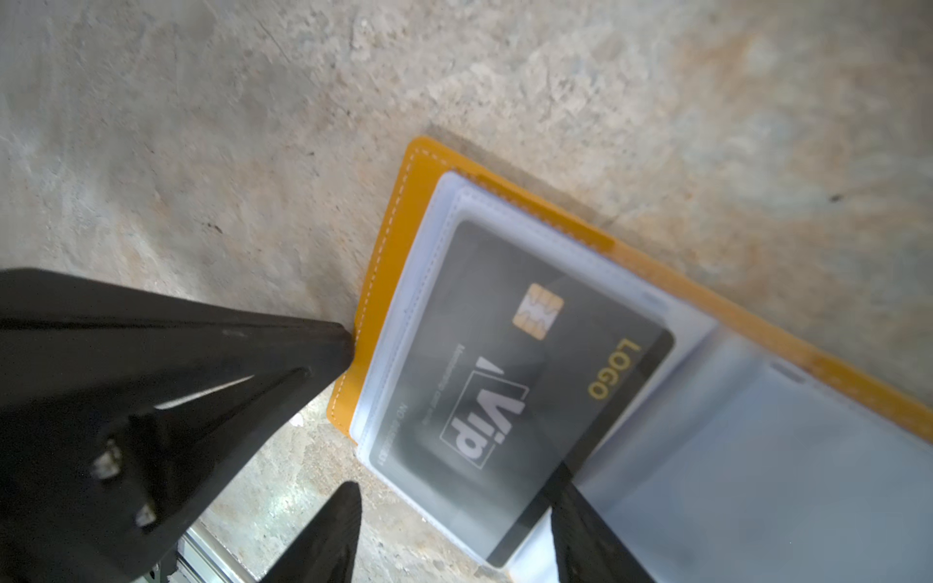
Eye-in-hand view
The distance separating the black Vip credit card at x=505, y=383 from the fingertips is 3.6 centimeters.
